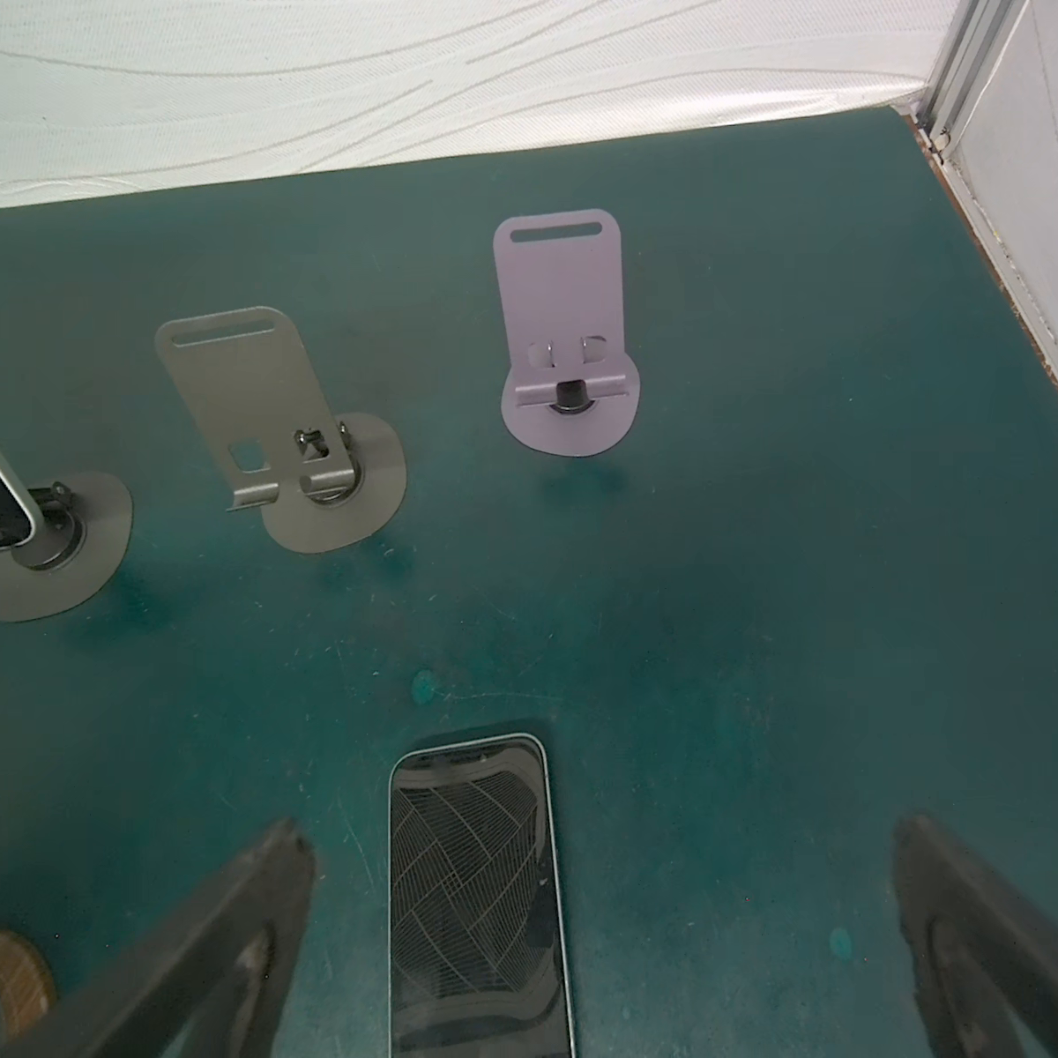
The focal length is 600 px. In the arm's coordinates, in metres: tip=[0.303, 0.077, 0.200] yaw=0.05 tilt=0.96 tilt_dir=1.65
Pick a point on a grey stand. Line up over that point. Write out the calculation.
Grey stand: pixel (310, 465)
Spot straight below the gripper: (611, 851)
Offset right in the picture: about -0.141 m
Offset up in the picture: about 0.155 m
Picture right, in the arm's axes = (cos(yaw), sin(yaw)) = (cos(0.05), sin(0.05)) = (0.999, 0.050)
Picture up, in the arm's axes = (-sin(yaw), cos(yaw)) = (-0.050, 0.999)
Move = offset right * picture right + offset up * picture up = -0.141 * (0.999, 0.050) + 0.155 * (-0.050, 0.999) = (-0.149, 0.148) m
Goal = tip + move = (0.303, 0.077) + (-0.149, 0.148) = (0.154, 0.225) m
Distance to move = sqrt((-0.149)^2 + 0.148^2) = 0.210 m
Already lined up (within 0.02 m)? 0.210 >= 0.02, so no
